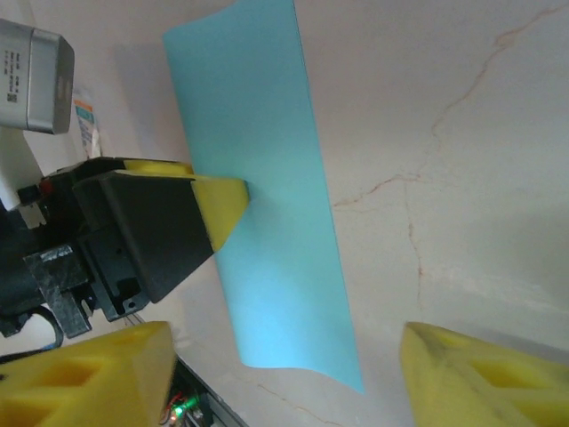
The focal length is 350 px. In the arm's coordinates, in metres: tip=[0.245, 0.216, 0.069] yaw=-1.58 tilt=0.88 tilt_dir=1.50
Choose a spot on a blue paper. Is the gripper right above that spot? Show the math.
Blue paper: at (236, 61)
Where the gripper would land: (410, 263)
Gap right in the picture ≈ -0.109 m
Gap up in the picture ≈ 0.067 m
Picture right, in the arm's axes = (cos(yaw), sin(yaw)) = (cos(-1.58), sin(-1.58)) = (-0.009, -1.000)
Picture up, in the arm's axes = (-sin(yaw), cos(yaw)) = (1.000, -0.009)
Move = gap right × picture right + gap up × picture up = -0.109 × (-0.009, -1.000) + 0.067 × (1.000, -0.009) = (0.068, 0.108) m
Goal = tip + move = (0.245, 0.216) + (0.068, 0.108) = (0.313, 0.324) m
Distance to move = √(0.068² + 0.108²) = 0.128 m
Lined up (within 0.02 m)? 0.128 ≥ 0.02, so no
